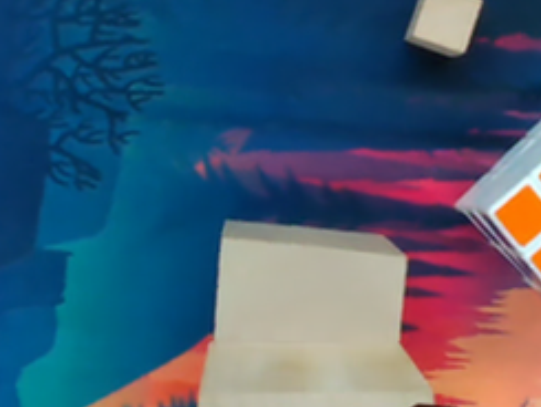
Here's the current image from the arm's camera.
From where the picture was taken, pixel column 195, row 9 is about 362 millimetres away.
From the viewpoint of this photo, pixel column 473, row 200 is 344 millimetres away.
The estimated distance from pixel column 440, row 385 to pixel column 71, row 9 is 194 millimetres.
